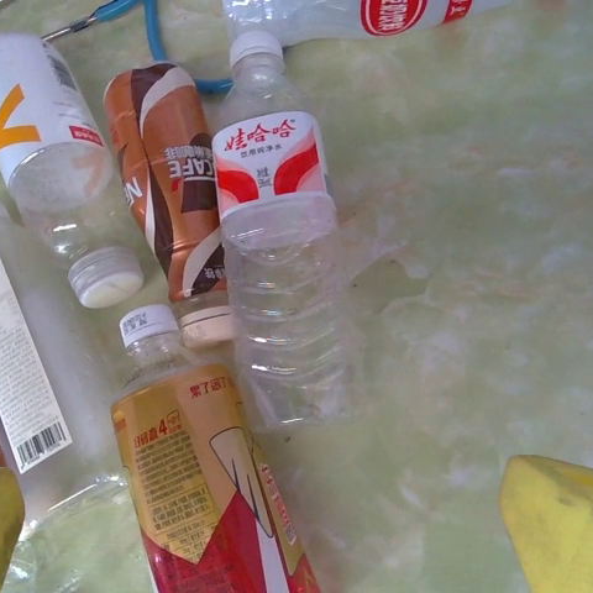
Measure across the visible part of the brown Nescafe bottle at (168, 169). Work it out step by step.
Physical span ≈ 15.9 cm
Edges: (145, 69), (210, 344)
Apparent span = √((210 − 145)² + (344 − 69)²) = 283 px
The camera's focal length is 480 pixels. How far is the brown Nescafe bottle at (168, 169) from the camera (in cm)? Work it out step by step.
Distance from the camera = focal length × physical span / apparent span = 480 × 15.9 / 283 = 27.0 cm
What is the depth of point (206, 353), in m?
0.263
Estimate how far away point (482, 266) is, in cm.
26.2
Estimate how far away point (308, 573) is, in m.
0.219
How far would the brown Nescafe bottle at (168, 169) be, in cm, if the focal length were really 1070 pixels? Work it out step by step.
Distance from the camera = focal length × physical span / apparent span = 1070 × 15.9 / 283 = 60.1 cm
